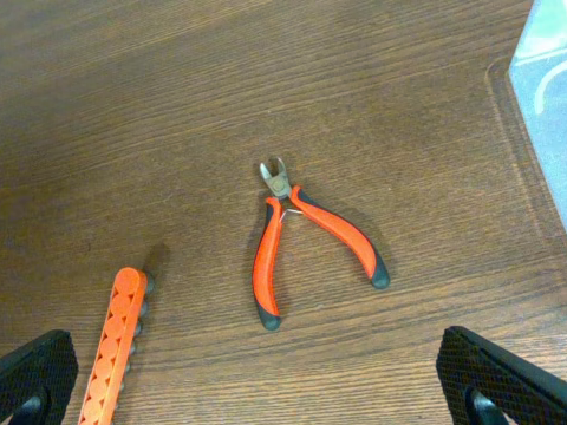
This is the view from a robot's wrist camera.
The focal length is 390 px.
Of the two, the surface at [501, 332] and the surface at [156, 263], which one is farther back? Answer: The surface at [156, 263], by depth.
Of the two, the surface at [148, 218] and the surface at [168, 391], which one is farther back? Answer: The surface at [148, 218], by depth.
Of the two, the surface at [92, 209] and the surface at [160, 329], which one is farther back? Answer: The surface at [92, 209], by depth.
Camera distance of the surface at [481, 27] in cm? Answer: Estimated at 26.0 centimeters.
